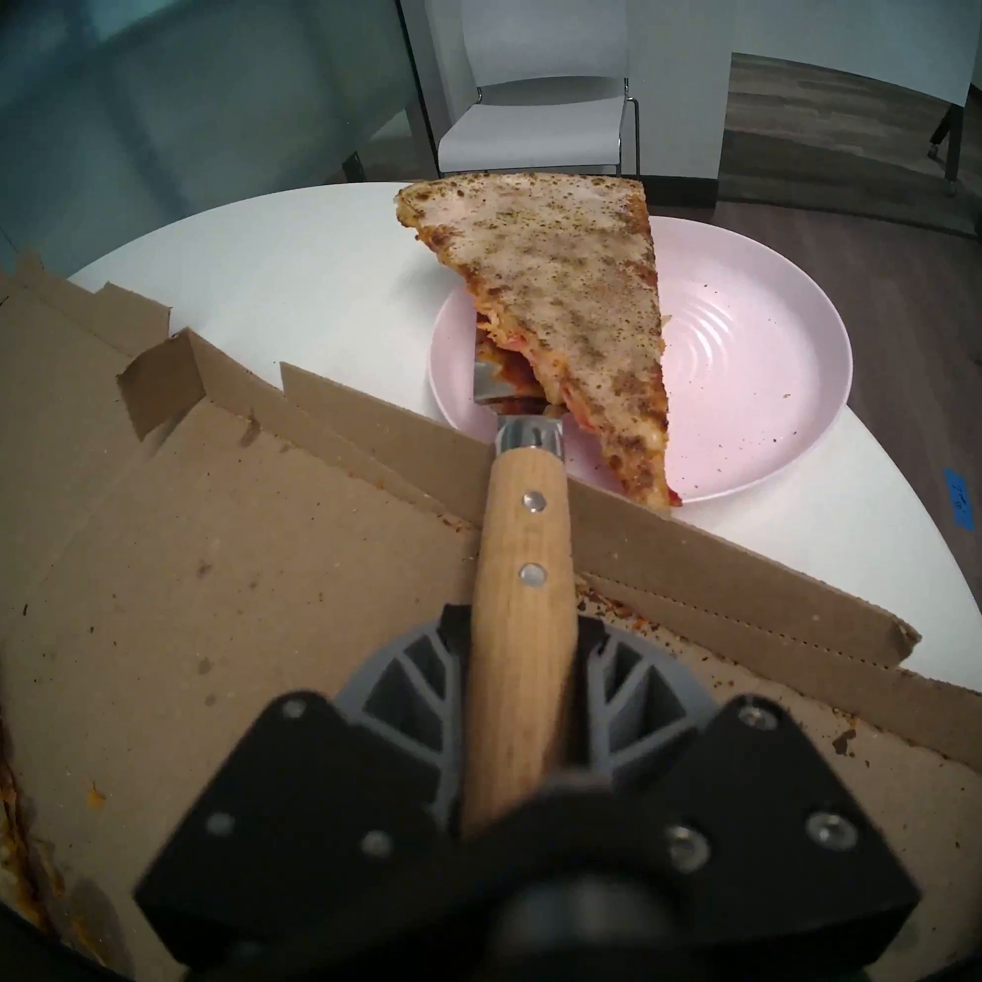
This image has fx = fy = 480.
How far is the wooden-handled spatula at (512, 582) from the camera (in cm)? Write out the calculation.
Real size ~ 2.5 cm
Edges: (475, 581), (573, 584)
Size in the image = sqrt((573 - 475)**2 + (584 - 581)**2) = 98 px
Distance = focal length * real size / size in the image = 480 * 2.5 / 98 = 12.2 cm
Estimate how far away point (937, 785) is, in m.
0.12
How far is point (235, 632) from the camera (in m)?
0.17
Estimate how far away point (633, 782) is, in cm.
7.1
